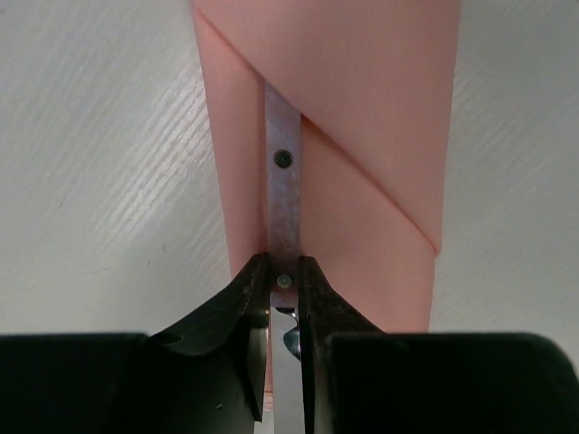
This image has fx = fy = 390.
Can you tell how much farther the camera is from the spot at x=205, y=228 than from the spot at x=237, y=3?
Options: 43 mm | 23 mm
Answer: 43 mm
Can you tell how much farther the camera is from the spot at x=35, y=321 than from the spot at x=474, y=128?
Options: 58 mm | 93 mm | 36 mm | 22 mm
Answer: 36 mm
80 mm: is the spot at x=450, y=201 farther than that from the camera?
Options: Yes | No
Answer: Yes
What's the range from the camera to the spot at x=518, y=129?
Options: 77 mm | 148 mm | 41 mm
Answer: 148 mm
Guess how far the spot at x=91, y=151 is from the lens.
Options: 270 mm | 150 mm
Answer: 150 mm
What's the 3D distance the spot at x=450, y=201 to the spot at x=35, y=321?
Options: 425 mm | 196 mm
Answer: 196 mm
